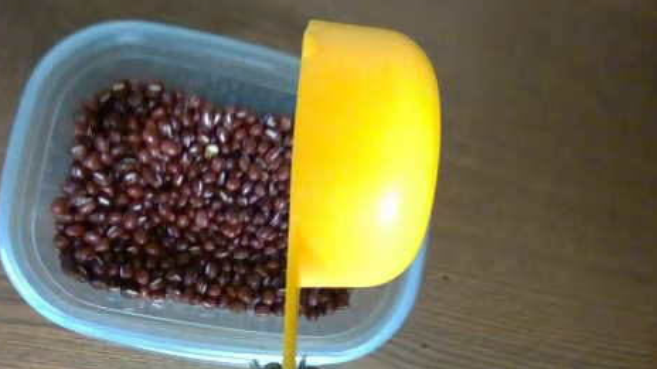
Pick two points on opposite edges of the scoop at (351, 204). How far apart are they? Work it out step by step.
Physical span ~ 3.3 cm
Opposite edges: (290, 200), (430, 211)
Span in pixels = sqrt((430 - 290)**2 + (211 - 200)**2) = 140 px
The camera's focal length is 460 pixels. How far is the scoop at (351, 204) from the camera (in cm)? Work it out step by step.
Distance from the camera = focal length * physical span / span in pixels = 460 * 3.3 / 140 = 10.8 cm
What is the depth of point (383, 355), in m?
0.265
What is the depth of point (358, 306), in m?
0.206
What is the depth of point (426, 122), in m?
0.104
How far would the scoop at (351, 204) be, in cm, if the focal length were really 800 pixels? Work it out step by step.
Distance from the camera = focal length * physical span / span in pixels = 800 * 3.3 / 140 = 18.9 cm
